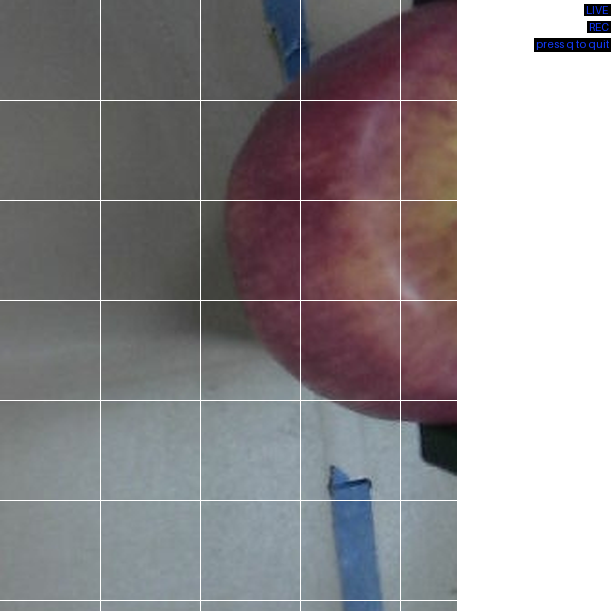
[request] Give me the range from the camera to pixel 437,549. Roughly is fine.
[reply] 8 inches
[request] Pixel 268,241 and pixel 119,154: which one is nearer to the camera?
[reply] Pixel 268,241
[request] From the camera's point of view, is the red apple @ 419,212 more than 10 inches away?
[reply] No
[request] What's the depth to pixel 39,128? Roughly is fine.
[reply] 7 inches
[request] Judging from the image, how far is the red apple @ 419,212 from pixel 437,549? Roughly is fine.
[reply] 4 inches
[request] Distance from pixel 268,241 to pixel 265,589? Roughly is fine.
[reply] 4 inches
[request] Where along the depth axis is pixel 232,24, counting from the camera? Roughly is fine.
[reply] 7 inches
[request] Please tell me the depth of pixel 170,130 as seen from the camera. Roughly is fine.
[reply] 7 inches
